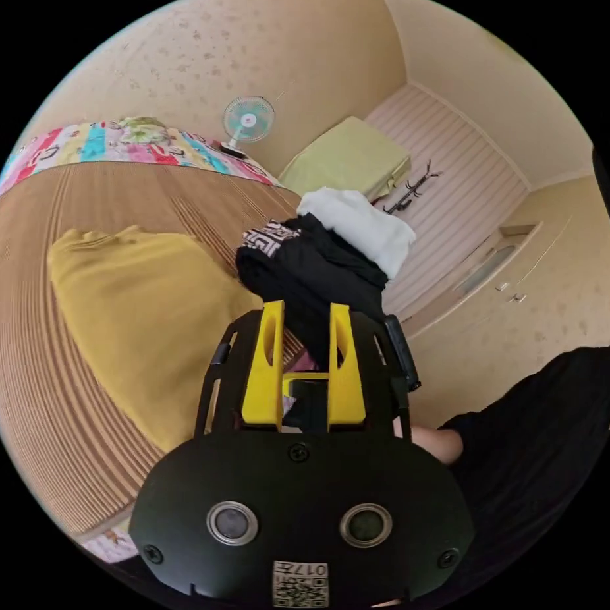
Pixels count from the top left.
From the camera, how far is the spot at (436, 236)?
a: 1.777 meters
b: 0.630 meters
c: 1.058 meters

a

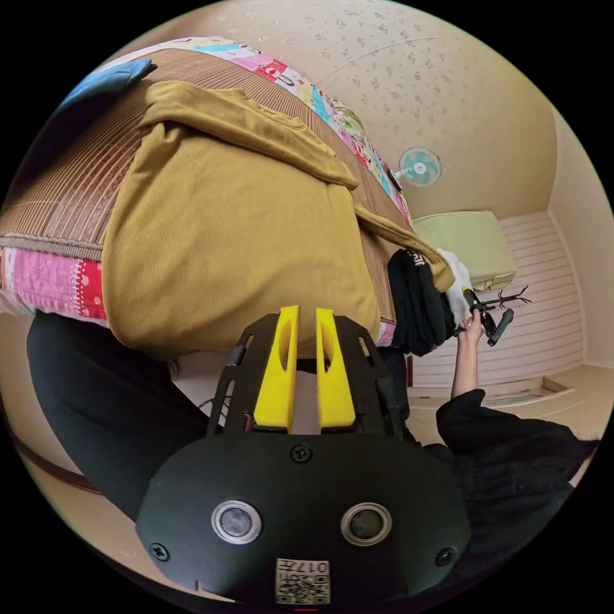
From the camera, how far is the spot at (400, 261)?
a: 0.128 meters
b: 0.483 meters
c: 0.249 meters
d: 0.940 meters

b

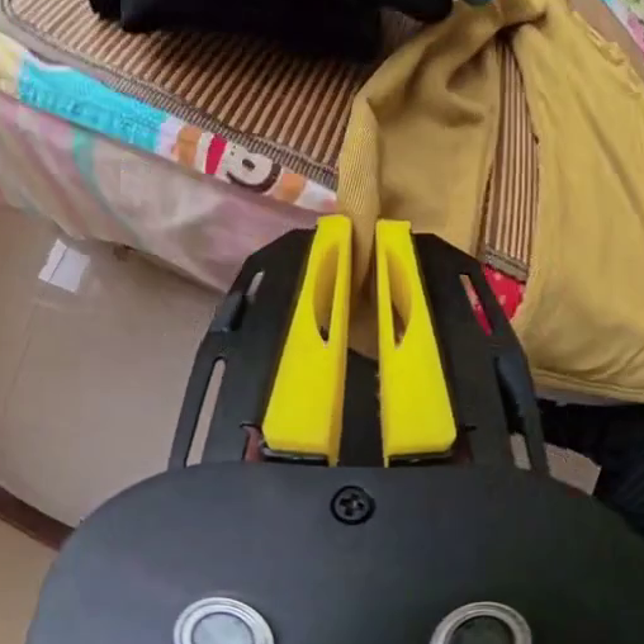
From the camera, how far is the spot at (322, 382)?
a: 0.078 meters
b: 0.167 meters

a

